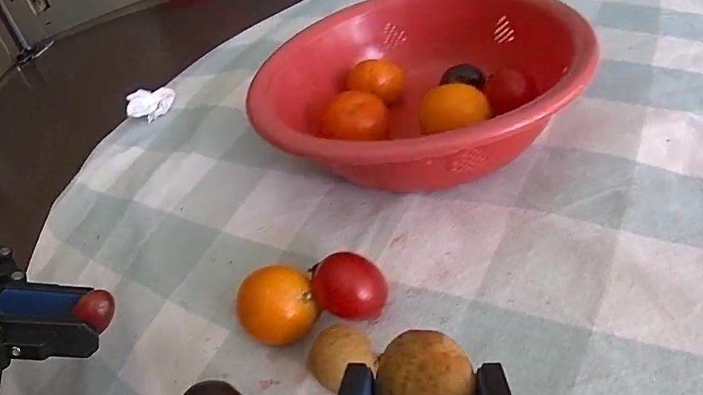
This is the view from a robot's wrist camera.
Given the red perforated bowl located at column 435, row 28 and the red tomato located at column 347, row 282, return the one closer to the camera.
Looks like the red tomato.

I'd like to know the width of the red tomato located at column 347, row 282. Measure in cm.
Around 3.4 centimeters, I'd say.

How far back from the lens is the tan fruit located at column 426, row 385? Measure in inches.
That's 4.3 inches.

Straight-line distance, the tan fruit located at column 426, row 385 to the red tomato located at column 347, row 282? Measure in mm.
Around 98 millimeters, point to point.

